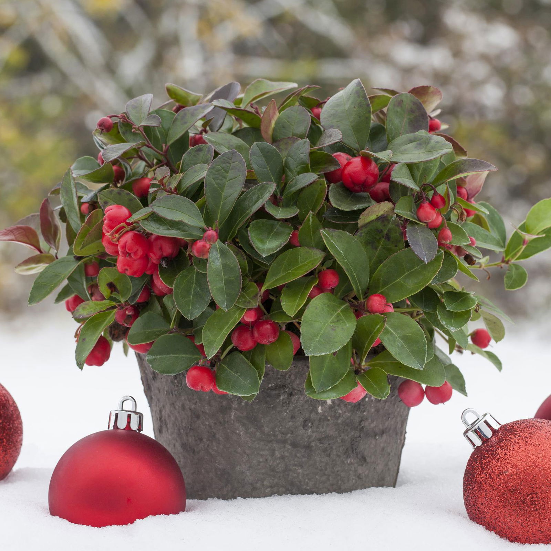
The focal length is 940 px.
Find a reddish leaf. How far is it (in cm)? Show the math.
Location: (49, 225)
Opposite edges: (43, 200), (55, 250)
Size in pixels = √((55 − 43)² + (250 − 200)²) = 51 px
Real size ≈ 2.5 cm
Distance = focal length × real size / size in pixels = 940 × 2.5 / 51 = 46.1 cm
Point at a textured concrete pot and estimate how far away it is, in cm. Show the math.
Location: (275, 438)
Opposite edges: (154, 425), (401, 449)
Size in pixels = √((401 − 154)² + (449 − 425)²) = 248 px
Real size ≈ 11.5 cm
Distance = focal length × real size / size in pixels = 940 × 11.5 / 248 = 43.6 cm
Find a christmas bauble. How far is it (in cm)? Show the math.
Location: (117, 475)
Opposite edges: (49, 491), (176, 463)
Size in pixels = √((176 − 49)² + (491 − 463)²) = 130 px
Real size ≈ 5.7 cm
Distance = focal length × real size / size in pixels = 940 × 5.7 / 130 = 41.2 cm
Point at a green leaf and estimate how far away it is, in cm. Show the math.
Location: (224, 184)
Opposite edges: (215, 221), (232, 150)
Size in pixels = √((232 − 215)² + (221 − 150)²) = 73 px
Real size ≈ 3.0 cm
Distance = focal length × real size / size in pixels = 940 × 3.0 / 73 = 38.6 cm
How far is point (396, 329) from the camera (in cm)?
39.0
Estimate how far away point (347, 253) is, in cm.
38.9
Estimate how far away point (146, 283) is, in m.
0.430
